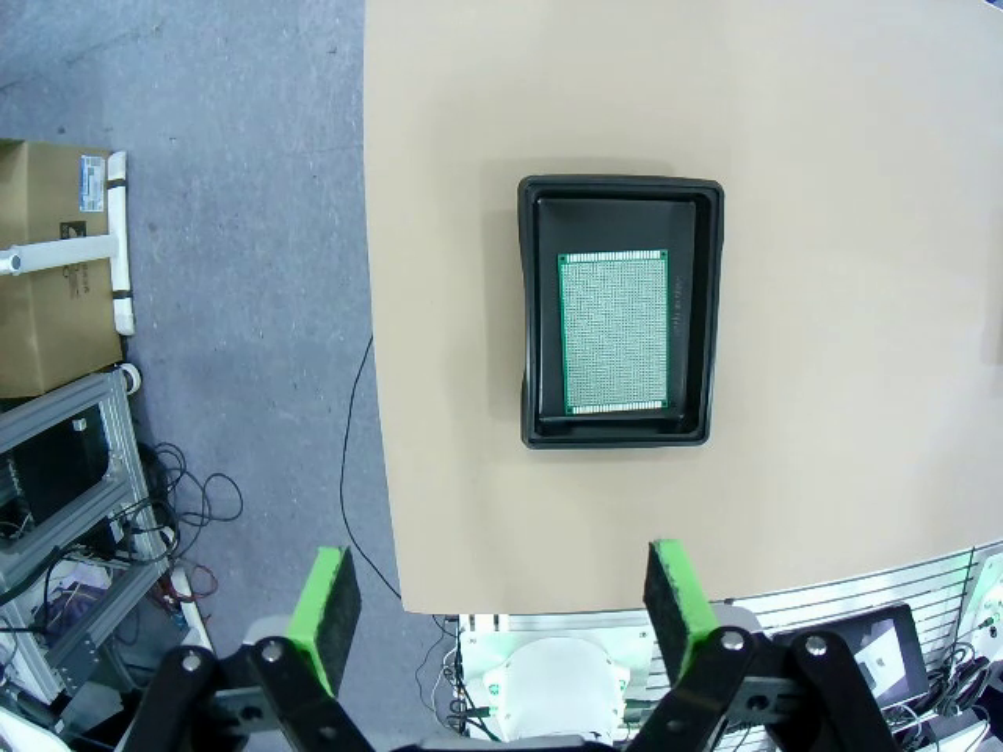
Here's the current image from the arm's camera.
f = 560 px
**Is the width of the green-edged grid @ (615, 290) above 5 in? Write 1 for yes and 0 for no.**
0

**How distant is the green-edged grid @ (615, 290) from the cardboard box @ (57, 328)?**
The cardboard box @ (57, 328) and the green-edged grid @ (615, 290) are 129.8 cm apart.

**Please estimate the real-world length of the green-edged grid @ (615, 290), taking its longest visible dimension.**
Measured along its longest side, the green-edged grid @ (615, 290) is about 11.8 cm.

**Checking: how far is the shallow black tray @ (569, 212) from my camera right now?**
The shallow black tray @ (569, 212) sits 38.1 cm from the camera.

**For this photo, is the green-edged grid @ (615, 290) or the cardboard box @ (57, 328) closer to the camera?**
Of the two, the green-edged grid @ (615, 290) and the cardboard box @ (57, 328), the one nearest the camera is the green-edged grid.

